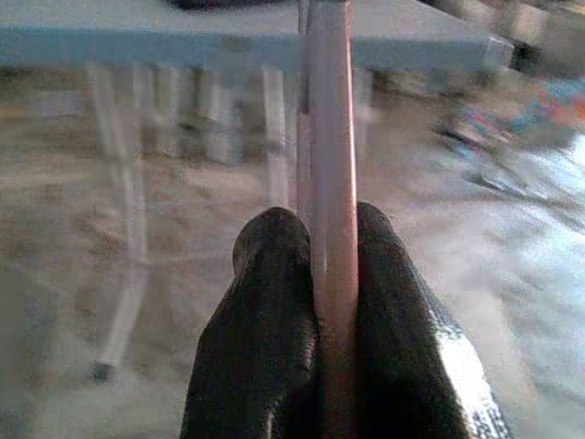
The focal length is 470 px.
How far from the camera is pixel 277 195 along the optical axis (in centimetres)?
112.6

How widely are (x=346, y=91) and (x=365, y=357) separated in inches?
1.88

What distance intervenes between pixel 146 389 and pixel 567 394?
2.934ft

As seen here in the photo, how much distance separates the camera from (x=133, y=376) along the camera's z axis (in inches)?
38.92

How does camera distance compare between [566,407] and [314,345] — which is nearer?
[314,345]

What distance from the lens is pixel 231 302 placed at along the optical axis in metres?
0.068

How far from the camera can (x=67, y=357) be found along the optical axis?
1015 mm

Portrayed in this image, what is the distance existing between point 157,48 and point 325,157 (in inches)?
19.51

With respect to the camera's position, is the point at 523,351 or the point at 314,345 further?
the point at 523,351

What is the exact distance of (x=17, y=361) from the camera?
99.7 cm

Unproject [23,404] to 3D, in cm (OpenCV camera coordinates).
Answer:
(-53.9, 36.9, 93.0)

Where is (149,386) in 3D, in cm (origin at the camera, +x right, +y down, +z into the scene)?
(-29.8, 34.7, 97.3)

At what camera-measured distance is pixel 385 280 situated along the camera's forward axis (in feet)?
0.225

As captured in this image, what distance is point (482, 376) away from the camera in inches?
2.52

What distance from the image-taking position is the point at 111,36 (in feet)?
1.618

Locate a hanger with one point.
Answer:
(326, 96)

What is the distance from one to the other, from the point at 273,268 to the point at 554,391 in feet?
3.862
